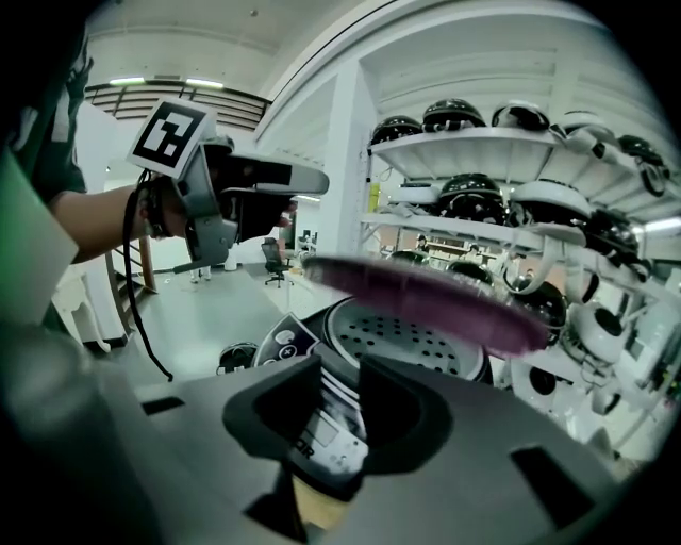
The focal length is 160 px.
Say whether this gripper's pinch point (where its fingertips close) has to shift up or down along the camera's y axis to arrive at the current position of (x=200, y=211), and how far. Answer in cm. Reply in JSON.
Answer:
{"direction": "up", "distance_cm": 10.5}

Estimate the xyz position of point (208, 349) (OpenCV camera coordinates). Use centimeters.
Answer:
(-131.7, 74.5, 123.1)

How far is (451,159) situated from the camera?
0.706 m

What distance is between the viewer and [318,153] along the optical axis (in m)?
2.655

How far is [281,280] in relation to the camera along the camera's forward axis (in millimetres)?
3754

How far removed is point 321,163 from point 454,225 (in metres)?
3.466

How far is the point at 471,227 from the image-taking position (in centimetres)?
51.7

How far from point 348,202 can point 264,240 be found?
375.4cm

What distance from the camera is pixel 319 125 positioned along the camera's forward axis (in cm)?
174.4

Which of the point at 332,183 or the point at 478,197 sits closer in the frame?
the point at 478,197

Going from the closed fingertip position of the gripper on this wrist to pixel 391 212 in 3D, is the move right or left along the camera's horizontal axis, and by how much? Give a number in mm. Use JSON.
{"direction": "right", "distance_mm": 269}

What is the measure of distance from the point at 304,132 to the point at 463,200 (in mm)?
2577

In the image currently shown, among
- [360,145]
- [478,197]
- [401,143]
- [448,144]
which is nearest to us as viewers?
[478,197]

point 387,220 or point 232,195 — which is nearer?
point 232,195

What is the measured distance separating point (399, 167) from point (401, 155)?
0.706 ft

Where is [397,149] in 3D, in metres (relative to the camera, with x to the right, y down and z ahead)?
(0.304, -0.679, 0.718)

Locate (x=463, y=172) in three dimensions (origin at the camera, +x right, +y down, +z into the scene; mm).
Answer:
(829, -690, 827)

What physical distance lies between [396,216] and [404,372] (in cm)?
80.5

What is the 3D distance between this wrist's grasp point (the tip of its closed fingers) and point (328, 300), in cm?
97.2

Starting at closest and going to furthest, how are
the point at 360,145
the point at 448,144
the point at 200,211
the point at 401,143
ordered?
the point at 200,211 → the point at 448,144 → the point at 401,143 → the point at 360,145

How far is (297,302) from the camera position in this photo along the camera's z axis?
7.511ft

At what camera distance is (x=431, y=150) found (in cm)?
66.7

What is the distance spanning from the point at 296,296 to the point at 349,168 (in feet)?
6.168

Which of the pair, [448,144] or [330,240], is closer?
[448,144]

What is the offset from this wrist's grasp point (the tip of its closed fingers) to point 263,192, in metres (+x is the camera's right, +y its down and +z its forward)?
(-0.064, -0.128, 0.023)

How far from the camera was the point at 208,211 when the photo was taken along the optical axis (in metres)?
0.106

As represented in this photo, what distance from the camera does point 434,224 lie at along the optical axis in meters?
0.629
